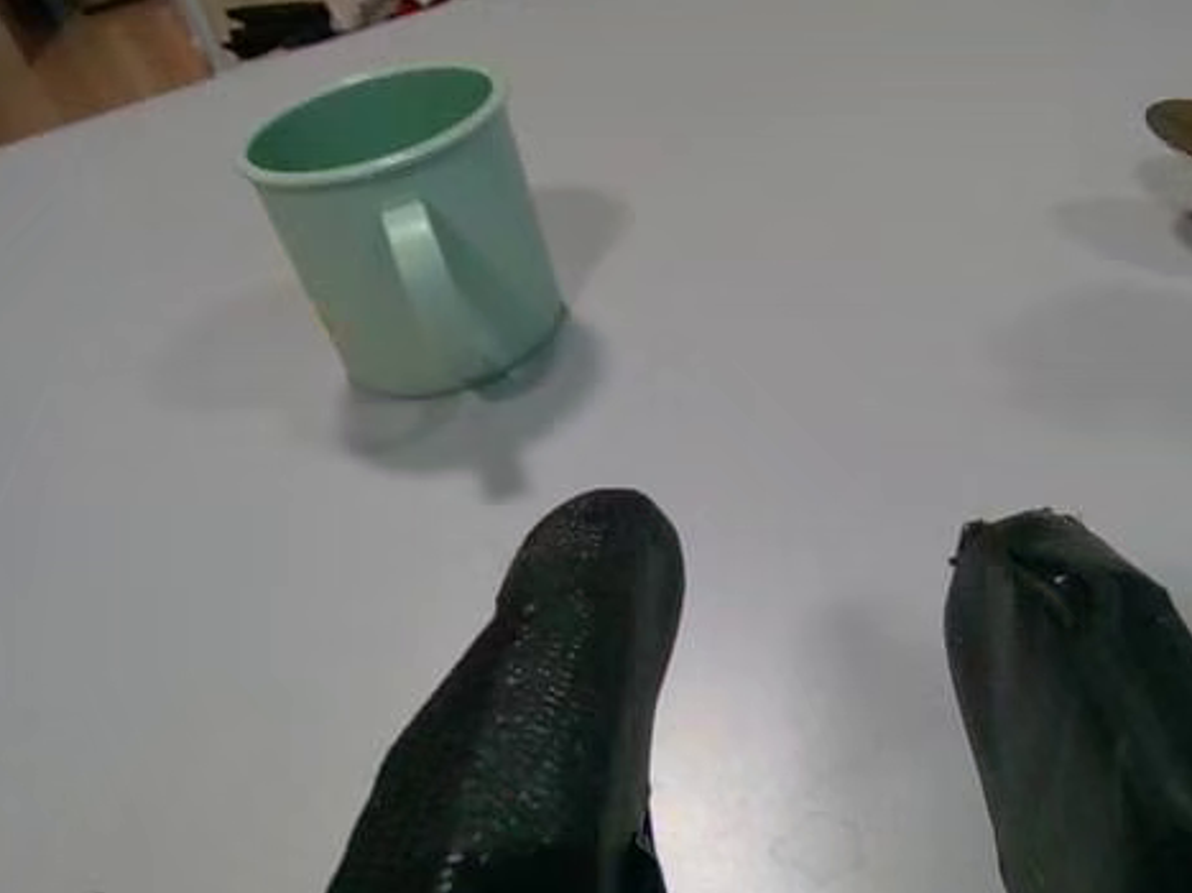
**Question:** I'm about to grab the green mug. How wide is it?
**Answer:** The green mug: about 0.074 m.

**Question:** What's the camera depth reading for the green mug?
**Answer:** Looks like 0.281 m.

**Question:** Could you tell me how long the green mug is in the real world?
**Answer:** Maybe 0.110 m.

